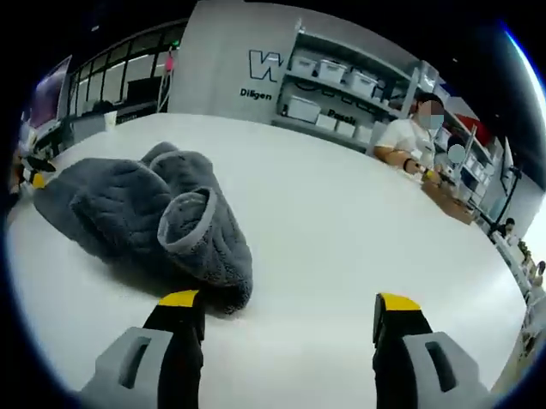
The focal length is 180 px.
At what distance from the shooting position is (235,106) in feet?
7.534

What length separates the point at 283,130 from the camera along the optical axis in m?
0.854

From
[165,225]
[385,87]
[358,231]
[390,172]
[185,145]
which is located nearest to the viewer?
[165,225]

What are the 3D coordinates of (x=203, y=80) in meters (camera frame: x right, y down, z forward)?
(-1.015, -1.770, 1.997)

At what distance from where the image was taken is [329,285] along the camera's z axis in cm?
17.5

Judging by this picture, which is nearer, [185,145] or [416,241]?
[416,241]

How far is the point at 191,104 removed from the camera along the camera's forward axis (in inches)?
85.44

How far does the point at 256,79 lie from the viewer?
208.9cm

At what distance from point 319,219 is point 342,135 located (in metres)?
2.064

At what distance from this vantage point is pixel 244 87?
215.6 cm

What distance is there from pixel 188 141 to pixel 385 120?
9.128ft

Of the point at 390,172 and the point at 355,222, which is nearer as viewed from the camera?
the point at 355,222

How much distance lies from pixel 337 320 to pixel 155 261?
0.569ft

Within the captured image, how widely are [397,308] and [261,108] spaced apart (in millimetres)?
2651

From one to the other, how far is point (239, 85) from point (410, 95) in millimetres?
2252

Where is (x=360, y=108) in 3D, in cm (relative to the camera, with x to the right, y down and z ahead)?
(124.4, -141.2, 214.1)

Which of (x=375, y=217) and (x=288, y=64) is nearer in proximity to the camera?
(x=375, y=217)

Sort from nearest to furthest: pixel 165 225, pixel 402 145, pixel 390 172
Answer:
pixel 165 225 < pixel 390 172 < pixel 402 145

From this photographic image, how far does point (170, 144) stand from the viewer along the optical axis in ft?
0.891

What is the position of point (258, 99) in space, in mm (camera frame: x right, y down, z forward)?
(-215, -1479, 2235)

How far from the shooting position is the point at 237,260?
128 millimetres

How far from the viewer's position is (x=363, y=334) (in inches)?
4.99

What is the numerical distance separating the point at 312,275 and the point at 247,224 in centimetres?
10.4
